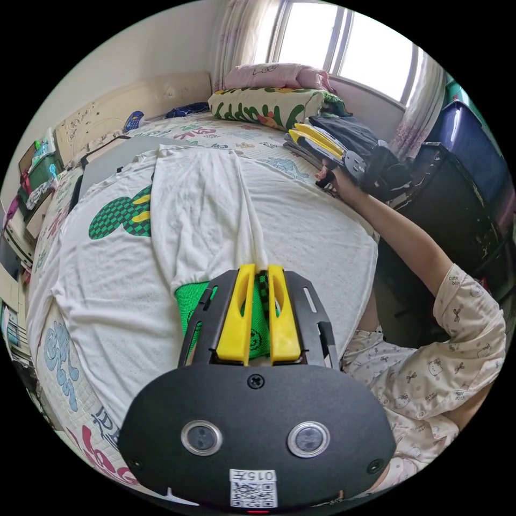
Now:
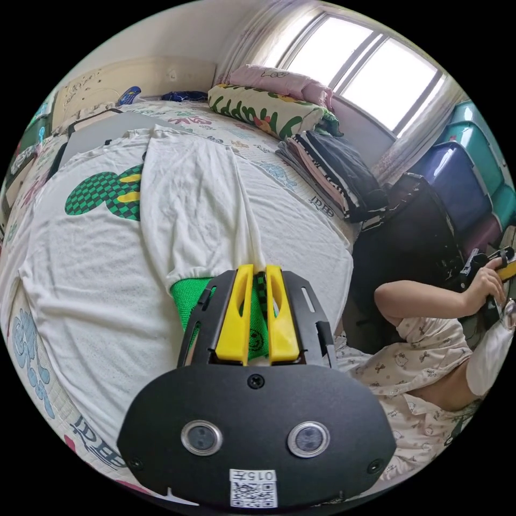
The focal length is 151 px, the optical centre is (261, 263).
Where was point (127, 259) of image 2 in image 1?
[142, 271]
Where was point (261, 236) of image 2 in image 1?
[265, 234]
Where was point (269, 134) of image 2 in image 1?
[275, 128]
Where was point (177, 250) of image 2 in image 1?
[180, 258]
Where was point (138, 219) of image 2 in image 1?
[150, 235]
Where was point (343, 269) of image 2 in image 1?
[364, 258]
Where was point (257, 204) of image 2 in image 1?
[262, 202]
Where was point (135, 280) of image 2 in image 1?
[149, 288]
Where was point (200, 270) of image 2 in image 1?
[200, 275]
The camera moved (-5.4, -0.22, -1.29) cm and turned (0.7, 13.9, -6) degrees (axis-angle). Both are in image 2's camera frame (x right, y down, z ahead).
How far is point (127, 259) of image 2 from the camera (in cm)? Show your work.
Match in image 1: (142, 271)
Lens distortion: too large to triangulate
Depth ≈ 17.0 cm
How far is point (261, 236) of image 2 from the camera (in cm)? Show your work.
Match in image 1: (265, 234)
Lens distortion: small
With the camera's turn undone = (265, 234) rotated by (-0.7, -13.9, 6) degrees = (231, 234)
Parallax in x = 231 − 261 = -30 px
Pixels from centre = 231 − 261 = -30 px
Depth = (focal length × move right − pixels from centre × move ahead) / parallax = (151 × (-5.4) − (-30) × (-1.29)) / (-30) = (-815.4 − 38.7) / (-30) = -854.1 / (-30) = 28.5 cm
